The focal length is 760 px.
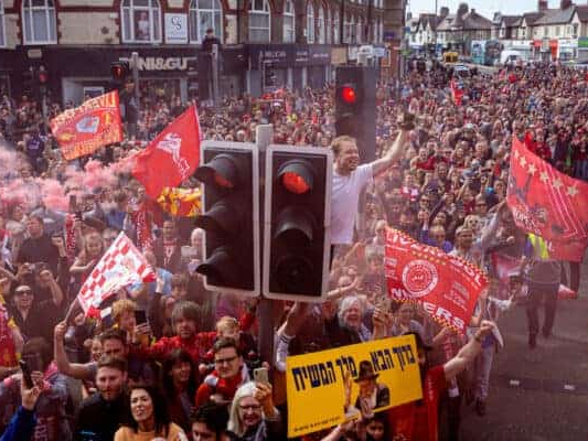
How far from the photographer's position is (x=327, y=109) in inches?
1070

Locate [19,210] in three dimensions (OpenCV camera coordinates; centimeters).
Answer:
(-345, -13, 957)

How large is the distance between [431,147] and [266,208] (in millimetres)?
11220

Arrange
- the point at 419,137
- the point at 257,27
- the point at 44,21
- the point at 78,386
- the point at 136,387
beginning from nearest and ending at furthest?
the point at 136,387, the point at 78,386, the point at 419,137, the point at 44,21, the point at 257,27

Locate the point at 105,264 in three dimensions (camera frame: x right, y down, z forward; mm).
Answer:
(-1569, 362, 6333)

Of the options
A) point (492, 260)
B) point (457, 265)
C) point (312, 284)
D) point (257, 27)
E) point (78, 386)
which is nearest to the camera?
point (312, 284)

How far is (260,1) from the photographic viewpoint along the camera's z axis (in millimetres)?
35795

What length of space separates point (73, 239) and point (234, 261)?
510cm

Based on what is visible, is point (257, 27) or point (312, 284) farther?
point (257, 27)

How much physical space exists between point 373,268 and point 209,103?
22.0 meters

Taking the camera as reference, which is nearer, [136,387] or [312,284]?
[312,284]

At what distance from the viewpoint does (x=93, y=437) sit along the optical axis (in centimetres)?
456

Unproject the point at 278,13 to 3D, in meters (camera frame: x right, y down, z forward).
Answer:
(-0.75, -10.12, 37.19)

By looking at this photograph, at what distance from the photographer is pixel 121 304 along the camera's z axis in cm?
573

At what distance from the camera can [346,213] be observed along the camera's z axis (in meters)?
4.97

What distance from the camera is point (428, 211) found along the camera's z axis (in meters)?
9.99

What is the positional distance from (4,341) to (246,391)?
8.92 ft

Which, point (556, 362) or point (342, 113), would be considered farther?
point (556, 362)

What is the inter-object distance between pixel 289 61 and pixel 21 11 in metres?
13.7

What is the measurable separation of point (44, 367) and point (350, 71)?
3.12 m

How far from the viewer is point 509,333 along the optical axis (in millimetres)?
9292

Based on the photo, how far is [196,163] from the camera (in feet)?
29.9

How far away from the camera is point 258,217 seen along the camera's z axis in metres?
4.03
